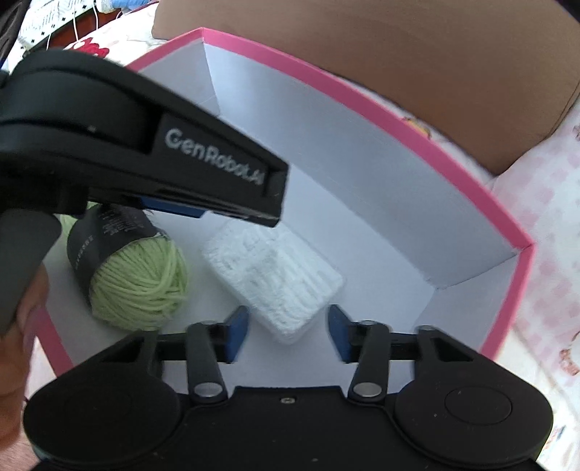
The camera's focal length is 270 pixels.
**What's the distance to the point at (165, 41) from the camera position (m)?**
0.341m

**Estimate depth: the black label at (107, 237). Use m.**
0.135m

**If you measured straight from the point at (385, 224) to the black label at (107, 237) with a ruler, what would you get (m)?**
0.200m

